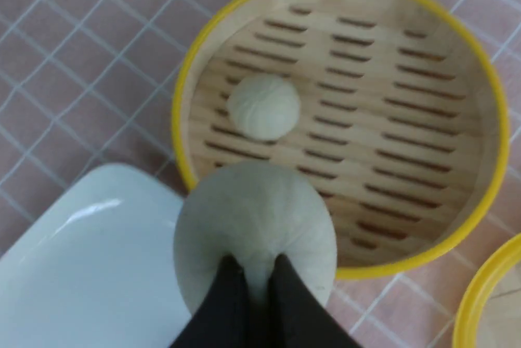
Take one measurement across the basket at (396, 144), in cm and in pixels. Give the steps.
True size ≈ 22.2 cm
Edges: (202, 30), (490, 202)
Size in pixels = √((490 - 202)² + (202 - 30)²) = 335 px
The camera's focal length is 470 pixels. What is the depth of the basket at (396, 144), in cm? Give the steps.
Depth = focal length × true size / size in pixels = 470 × 22.2 / 335 = 31.1 cm
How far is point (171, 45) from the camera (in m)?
0.411
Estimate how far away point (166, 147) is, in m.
0.395
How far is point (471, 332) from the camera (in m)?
0.336
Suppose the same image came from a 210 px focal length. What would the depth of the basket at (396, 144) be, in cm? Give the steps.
Depth = focal length × true size / size in pixels = 210 × 22.2 / 335 = 13.9 cm
